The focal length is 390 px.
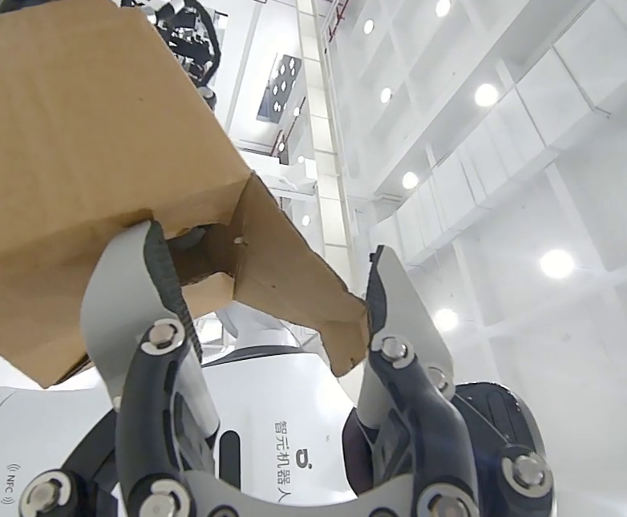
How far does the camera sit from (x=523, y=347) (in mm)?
3883

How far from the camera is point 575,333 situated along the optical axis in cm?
345.3

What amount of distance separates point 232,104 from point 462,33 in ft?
14.549

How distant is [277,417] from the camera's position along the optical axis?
0.430 metres

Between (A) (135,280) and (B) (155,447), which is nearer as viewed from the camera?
(B) (155,447)

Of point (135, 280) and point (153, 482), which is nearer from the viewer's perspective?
point (153, 482)

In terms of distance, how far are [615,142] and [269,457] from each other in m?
4.010

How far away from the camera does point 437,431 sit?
75 mm

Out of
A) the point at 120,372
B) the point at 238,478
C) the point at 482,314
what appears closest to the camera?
the point at 120,372

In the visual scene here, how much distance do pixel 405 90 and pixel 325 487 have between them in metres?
5.873

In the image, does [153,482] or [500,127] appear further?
[500,127]

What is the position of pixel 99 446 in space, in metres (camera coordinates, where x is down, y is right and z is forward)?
(0.039, -0.044, 0.076)

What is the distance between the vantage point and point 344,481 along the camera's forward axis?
0.452 metres

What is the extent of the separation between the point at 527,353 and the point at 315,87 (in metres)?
5.376

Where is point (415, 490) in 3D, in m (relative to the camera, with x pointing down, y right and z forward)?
(0.039, 0.017, 0.064)

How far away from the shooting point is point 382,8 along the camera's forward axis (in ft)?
19.600

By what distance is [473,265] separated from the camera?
4560 millimetres

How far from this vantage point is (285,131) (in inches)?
308.90

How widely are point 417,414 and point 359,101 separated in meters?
7.018

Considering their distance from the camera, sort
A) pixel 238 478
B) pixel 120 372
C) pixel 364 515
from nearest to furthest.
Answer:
1. pixel 364 515
2. pixel 120 372
3. pixel 238 478

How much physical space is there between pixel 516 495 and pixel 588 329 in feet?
13.432

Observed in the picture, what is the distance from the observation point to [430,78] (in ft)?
16.909

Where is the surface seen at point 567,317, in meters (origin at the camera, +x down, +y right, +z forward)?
(0.544, 2.332, 3.522)
